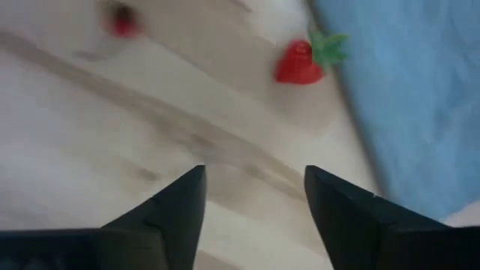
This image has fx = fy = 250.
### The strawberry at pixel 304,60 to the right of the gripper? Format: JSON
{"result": true}

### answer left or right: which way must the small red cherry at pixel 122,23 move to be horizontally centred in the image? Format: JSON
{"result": "right"}

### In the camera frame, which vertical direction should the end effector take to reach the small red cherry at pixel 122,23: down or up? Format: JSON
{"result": "up"}

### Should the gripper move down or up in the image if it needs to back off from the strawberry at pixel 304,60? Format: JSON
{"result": "down"}

